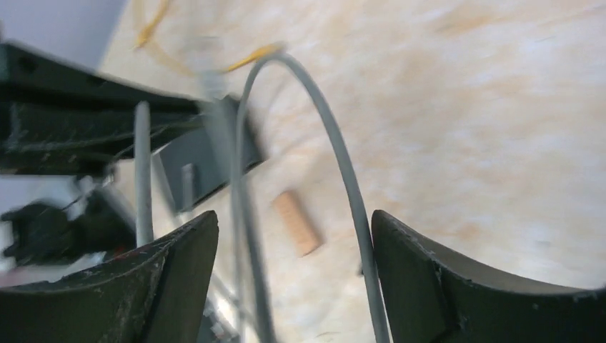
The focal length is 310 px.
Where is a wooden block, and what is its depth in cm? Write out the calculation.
Pixel: (286, 205)
Opposite edges: (282, 193), (312, 251)
Size in pixels = √((312 − 282)² + (251 − 193)²) = 65 px
True size ≈ 7.6 cm
Depth = focal length × true size / size in pixels = 310 × 7.6 / 65 = 36.2 cm
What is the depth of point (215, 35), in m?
0.460
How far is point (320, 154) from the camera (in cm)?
36.6
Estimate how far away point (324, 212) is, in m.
0.359
